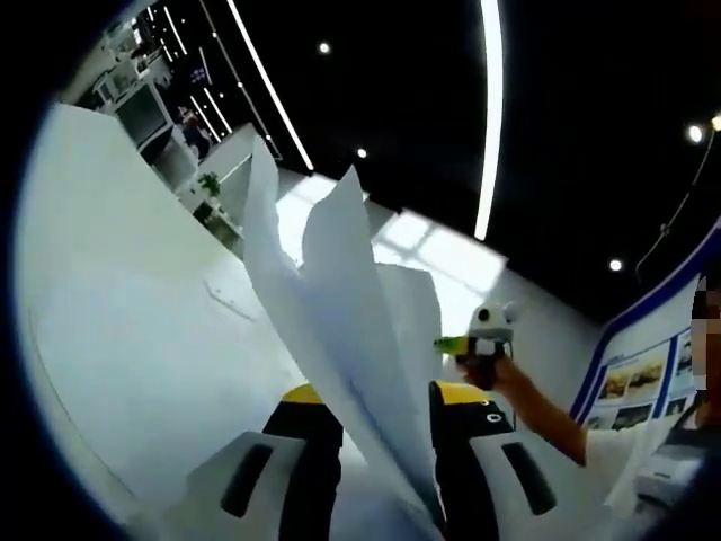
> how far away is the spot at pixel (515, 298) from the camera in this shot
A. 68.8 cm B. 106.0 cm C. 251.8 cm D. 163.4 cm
C.
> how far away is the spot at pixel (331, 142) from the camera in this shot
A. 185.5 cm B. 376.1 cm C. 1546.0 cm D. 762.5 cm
B.
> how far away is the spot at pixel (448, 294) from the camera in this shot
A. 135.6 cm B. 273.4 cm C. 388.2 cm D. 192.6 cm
B.
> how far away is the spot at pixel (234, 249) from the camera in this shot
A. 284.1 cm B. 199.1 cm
A.
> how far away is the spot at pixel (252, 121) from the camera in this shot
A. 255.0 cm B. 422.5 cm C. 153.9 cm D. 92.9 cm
B.
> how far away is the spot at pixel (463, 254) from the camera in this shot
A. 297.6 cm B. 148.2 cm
A.
